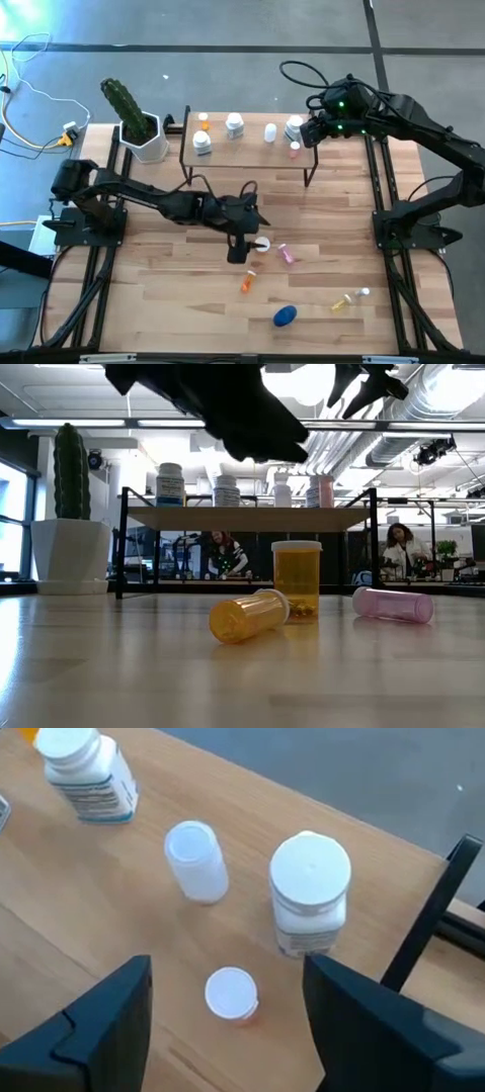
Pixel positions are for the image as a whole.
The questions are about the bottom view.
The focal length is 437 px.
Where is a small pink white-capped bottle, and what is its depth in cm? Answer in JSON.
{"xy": [231, 995], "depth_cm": 22.1}
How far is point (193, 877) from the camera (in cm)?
26.8
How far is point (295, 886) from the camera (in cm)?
21.3
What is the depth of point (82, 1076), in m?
0.056
